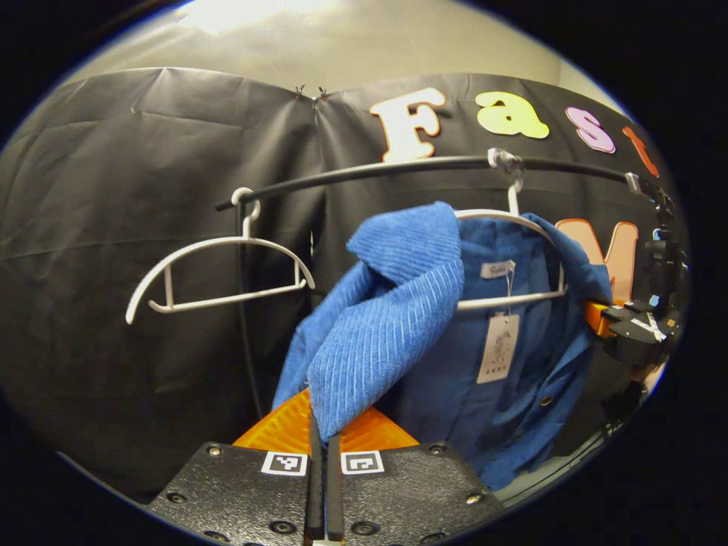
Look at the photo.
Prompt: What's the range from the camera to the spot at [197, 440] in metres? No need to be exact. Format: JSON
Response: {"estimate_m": 0.36}

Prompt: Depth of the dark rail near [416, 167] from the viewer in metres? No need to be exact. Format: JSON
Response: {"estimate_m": 0.25}

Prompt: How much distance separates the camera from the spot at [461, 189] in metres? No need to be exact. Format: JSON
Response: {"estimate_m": 0.64}

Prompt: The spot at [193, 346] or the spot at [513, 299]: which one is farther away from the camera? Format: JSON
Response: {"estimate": "spot at [193, 346]"}

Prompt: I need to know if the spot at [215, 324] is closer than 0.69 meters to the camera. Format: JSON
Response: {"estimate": true}

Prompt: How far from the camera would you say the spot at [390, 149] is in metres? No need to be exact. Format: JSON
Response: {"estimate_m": 0.71}

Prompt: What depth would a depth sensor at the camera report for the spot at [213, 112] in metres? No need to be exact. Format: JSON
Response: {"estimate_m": 0.45}

